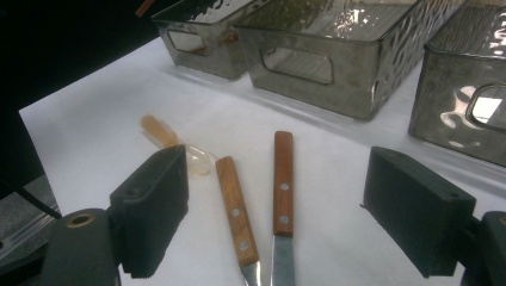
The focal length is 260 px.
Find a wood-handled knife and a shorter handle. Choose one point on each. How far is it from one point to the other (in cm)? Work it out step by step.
Wood-handled knife: pixel (283, 268), depth ~ 15.9 cm
Shorter handle: pixel (246, 253), depth ~ 16.2 cm
Offset in the image plane ~ 2.4 cm
Depth offset = 16.2 - 15.9 = 0.3 cm
Distance = sqrt(offset in the image plane**2 + depth offset**2) = sqrt(2.4**2 + 0.3**2) = 2.4 cm
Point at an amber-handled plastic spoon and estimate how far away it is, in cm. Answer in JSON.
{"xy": [160, 131], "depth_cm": 29.3}
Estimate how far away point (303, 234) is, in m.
0.176
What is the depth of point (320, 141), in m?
0.231
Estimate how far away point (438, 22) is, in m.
0.269
